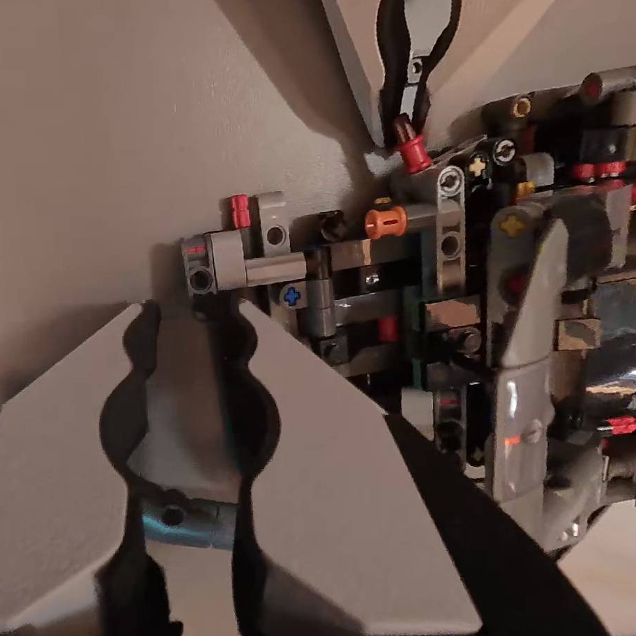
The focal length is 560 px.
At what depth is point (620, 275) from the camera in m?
0.162

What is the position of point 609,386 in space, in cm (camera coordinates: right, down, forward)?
(7.2, 2.0, 16.9)

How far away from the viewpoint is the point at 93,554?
0.209 feet

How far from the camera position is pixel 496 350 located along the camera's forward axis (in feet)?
0.335

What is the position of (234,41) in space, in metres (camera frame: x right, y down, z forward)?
(-0.025, -0.073, 0.154)

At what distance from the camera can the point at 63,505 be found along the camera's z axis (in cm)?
7.0

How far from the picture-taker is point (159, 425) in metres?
0.165

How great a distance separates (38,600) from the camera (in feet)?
0.186

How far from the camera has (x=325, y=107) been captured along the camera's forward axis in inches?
6.61

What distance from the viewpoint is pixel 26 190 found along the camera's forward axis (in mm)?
138

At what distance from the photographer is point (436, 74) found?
14.4 centimetres
